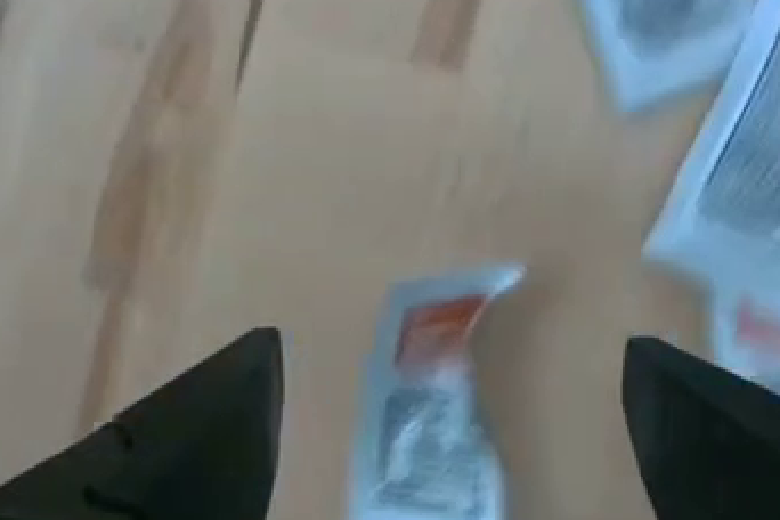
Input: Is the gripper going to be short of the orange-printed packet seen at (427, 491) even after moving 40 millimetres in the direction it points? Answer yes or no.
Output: No.
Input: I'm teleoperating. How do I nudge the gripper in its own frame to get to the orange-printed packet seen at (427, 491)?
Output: Left: 3 millimetres / down: 46 millimetres / forward: 29 millimetres.
